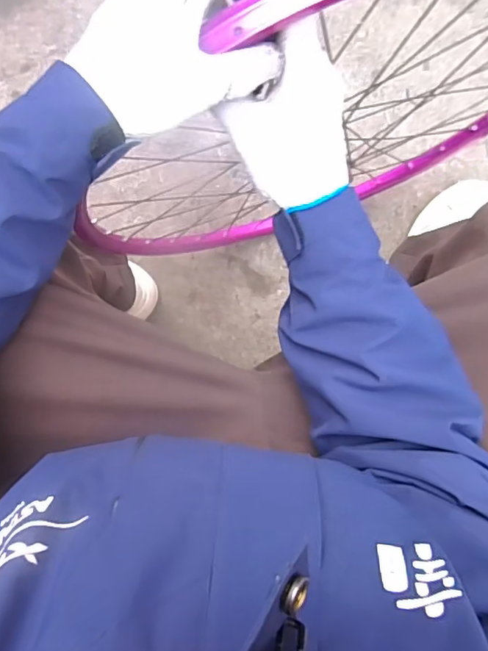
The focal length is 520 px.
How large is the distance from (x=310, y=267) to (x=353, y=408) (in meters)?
0.109

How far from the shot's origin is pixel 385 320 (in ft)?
1.273

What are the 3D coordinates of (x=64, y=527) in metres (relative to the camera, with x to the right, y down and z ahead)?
(-0.090, 0.099, 0.249)

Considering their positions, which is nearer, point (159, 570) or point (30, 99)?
point (159, 570)

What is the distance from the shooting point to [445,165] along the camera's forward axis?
869mm

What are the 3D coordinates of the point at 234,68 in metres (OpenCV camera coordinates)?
(-0.008, -0.162, 0.320)

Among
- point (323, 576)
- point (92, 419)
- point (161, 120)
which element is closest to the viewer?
point (323, 576)

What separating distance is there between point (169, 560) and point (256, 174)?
0.273 m

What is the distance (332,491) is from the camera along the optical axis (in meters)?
0.283

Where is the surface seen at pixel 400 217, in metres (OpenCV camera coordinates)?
(0.253, -0.182, 0.878)

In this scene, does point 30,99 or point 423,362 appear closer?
point 30,99

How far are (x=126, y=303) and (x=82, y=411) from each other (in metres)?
0.330

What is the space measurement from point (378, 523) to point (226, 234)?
593 millimetres

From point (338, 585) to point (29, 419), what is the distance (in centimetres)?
26.9

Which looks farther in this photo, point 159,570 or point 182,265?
point 182,265

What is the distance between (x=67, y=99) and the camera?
298mm

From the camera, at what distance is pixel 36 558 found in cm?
23.2

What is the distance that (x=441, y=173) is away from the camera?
868 millimetres

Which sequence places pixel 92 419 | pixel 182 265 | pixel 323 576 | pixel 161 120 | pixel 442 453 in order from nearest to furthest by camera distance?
pixel 323 576
pixel 161 120
pixel 442 453
pixel 92 419
pixel 182 265

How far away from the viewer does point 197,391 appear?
17.39 inches

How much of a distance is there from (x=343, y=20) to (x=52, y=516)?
891 millimetres

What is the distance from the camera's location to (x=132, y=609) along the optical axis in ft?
0.665

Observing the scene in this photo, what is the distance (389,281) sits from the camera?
0.392 meters
